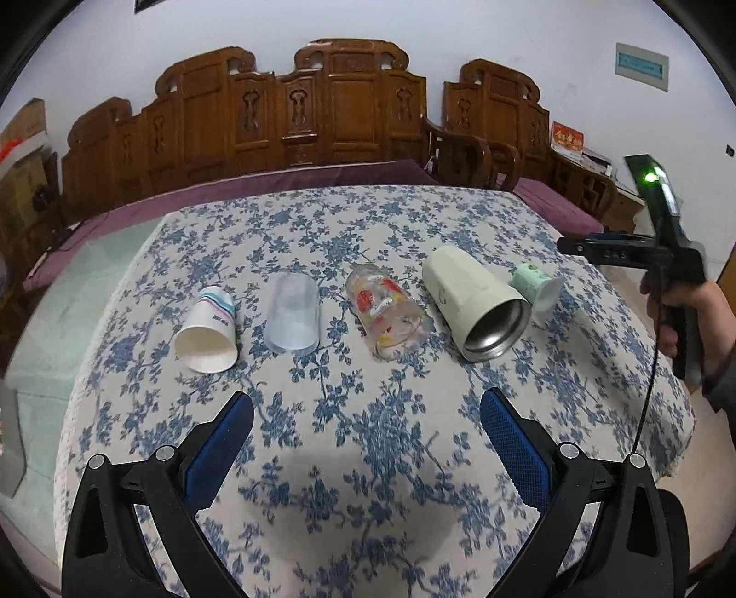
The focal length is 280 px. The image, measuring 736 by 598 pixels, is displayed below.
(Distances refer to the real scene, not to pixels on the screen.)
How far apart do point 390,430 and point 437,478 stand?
2.54 inches

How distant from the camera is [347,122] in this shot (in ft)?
3.513

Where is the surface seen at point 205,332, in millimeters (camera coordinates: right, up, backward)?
(-162, -20, -249)

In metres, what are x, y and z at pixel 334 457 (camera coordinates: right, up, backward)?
(-0.030, -0.129, -0.227)

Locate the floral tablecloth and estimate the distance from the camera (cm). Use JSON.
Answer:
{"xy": [368, 459], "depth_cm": 22.8}

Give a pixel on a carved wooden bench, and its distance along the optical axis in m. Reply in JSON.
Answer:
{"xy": [295, 115], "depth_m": 1.013}

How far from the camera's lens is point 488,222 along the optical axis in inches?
22.28

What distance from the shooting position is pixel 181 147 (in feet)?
3.126

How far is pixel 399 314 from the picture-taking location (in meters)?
0.271

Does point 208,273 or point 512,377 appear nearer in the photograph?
point 512,377

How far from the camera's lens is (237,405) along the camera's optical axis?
0.327 ft

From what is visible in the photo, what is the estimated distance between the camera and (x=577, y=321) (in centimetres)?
36.1

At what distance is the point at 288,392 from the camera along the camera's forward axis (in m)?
0.272

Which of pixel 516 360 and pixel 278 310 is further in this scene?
pixel 516 360

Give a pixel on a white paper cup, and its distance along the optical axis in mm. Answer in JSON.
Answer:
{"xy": [209, 332], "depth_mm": 250}

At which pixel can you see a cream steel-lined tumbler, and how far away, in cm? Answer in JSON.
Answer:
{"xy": [473, 306], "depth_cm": 26.3}

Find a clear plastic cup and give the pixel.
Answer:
(293, 313)

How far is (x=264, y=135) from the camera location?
3.380ft

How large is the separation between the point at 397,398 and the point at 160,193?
4.836ft

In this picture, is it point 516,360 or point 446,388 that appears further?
point 516,360

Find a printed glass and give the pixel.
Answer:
(386, 313)

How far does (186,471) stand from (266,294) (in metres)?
0.331

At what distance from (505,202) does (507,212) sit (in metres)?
0.080
